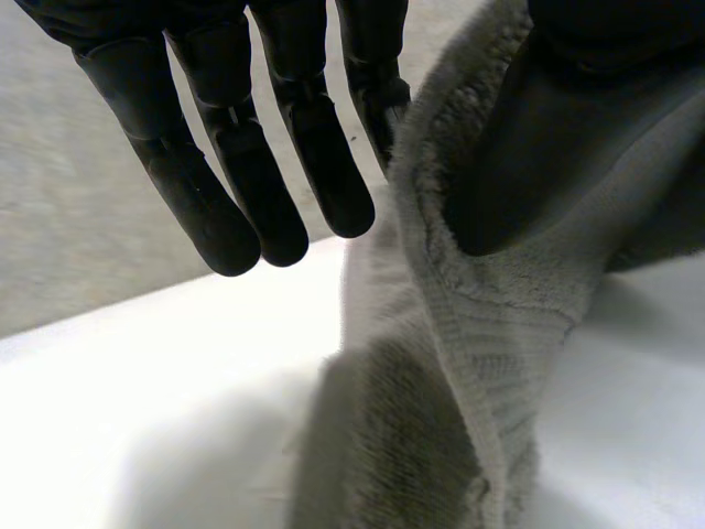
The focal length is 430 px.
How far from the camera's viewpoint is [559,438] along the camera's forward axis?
0.243m

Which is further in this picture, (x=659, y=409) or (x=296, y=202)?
(x=296, y=202)

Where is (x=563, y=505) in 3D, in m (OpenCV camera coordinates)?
(0.099, 0.112, 0.201)

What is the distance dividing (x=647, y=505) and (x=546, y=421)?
6.3 cm

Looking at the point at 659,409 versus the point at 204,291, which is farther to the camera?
the point at 204,291

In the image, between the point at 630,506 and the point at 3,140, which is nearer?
the point at 630,506

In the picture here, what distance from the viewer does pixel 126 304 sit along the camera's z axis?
0.510 meters

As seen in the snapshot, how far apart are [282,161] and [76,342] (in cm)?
35.9

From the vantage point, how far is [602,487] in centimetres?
21.0

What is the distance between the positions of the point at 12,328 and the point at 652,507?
60.1 centimetres

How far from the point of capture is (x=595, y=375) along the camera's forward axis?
0.953 feet

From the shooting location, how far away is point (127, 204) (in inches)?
21.14

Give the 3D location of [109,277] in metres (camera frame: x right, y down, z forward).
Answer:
(-0.303, 0.011, 0.533)

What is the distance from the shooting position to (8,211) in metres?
0.477

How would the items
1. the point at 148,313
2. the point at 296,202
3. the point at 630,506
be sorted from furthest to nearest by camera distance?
the point at 296,202 > the point at 148,313 > the point at 630,506

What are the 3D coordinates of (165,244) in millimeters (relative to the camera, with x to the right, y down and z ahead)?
(-245, -31, 563)

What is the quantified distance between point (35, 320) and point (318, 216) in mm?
387

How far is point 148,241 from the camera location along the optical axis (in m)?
0.552

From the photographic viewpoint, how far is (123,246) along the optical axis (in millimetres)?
538

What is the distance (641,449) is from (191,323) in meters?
0.363

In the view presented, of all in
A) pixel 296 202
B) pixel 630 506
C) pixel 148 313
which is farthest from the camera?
pixel 296 202

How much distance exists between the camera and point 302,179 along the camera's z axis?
0.655 metres

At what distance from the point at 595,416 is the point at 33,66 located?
633 millimetres
